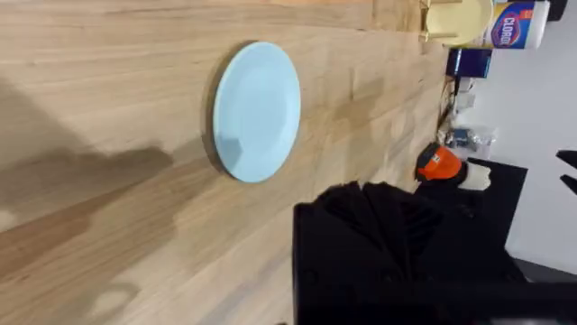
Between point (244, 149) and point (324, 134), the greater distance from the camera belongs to point (324, 134).
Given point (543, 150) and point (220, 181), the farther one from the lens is point (543, 150).
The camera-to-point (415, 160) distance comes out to 91.4cm.
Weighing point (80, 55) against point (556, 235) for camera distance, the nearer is point (80, 55).
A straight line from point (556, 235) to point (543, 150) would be 59.2cm long.
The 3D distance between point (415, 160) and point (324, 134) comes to 60.5cm.
